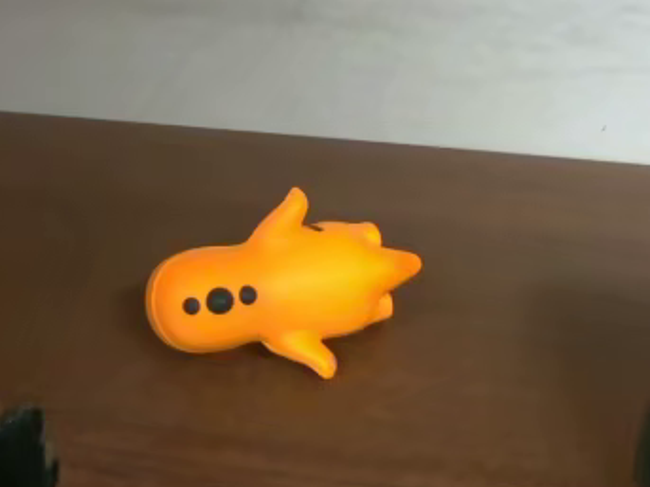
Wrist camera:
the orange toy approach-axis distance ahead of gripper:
20.2 centimetres
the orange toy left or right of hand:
left
